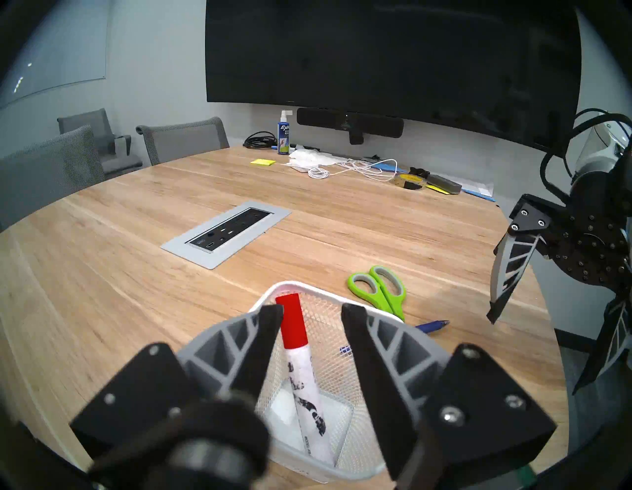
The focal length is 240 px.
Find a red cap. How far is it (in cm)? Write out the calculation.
Pixel: (293, 323)
Edge pixels: (286, 295), (296, 348)
Size in pixels = sqrt((296 - 286)**2 + (348 - 295)**2) = 54 px
Actual size ~ 3.6 cm
Distance from the camera = focal length * actual size / size in pixels = 240 * 3.6 / 54 = 16.0 cm
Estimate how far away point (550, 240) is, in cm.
17.3
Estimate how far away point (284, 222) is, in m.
0.494
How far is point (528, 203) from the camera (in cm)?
17.0
